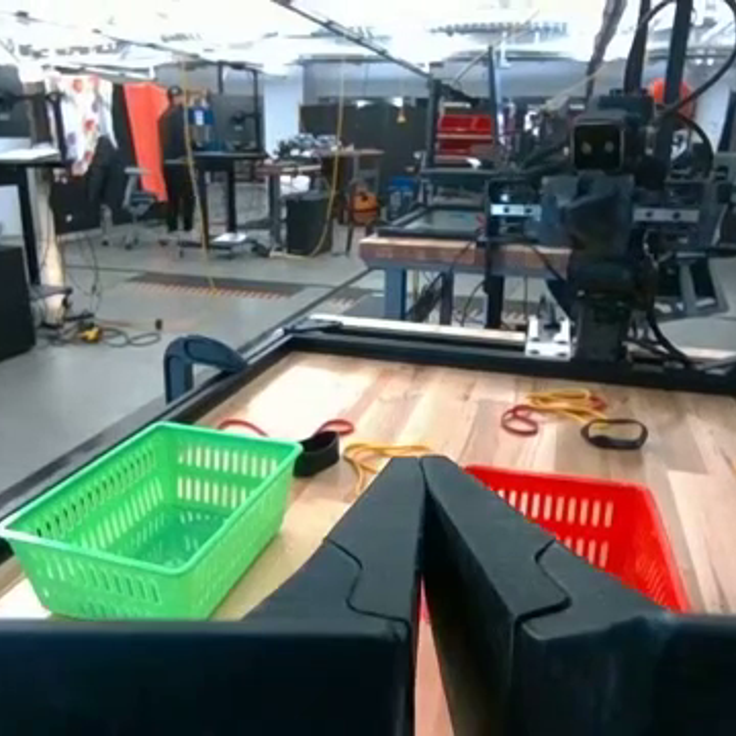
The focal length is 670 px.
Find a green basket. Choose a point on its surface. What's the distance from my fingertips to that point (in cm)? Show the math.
Where the fingertips would meet: at (425, 490), depth: about 11.0 cm
Green basket: at (140, 540), depth: about 42.7 cm
Ahead = object depth - fingertip depth = 42.7 - 11.0 = 31.7 cm
Right of the fingertips: about -15.5 cm
Down from the fingertips: about 8.9 cm
Straight-line distance = sqrt(ahead^2 + right^2 + down^2) = sqrt(31.7^2 + (-15.5)^2 + 8.9^2) = 36.4 cm
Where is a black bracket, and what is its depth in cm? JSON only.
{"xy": [193, 350], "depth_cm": 70.5}
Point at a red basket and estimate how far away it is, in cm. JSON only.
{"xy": [598, 514], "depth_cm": 39.6}
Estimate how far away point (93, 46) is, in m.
4.493
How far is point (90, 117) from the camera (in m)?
4.483
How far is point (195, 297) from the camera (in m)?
4.782
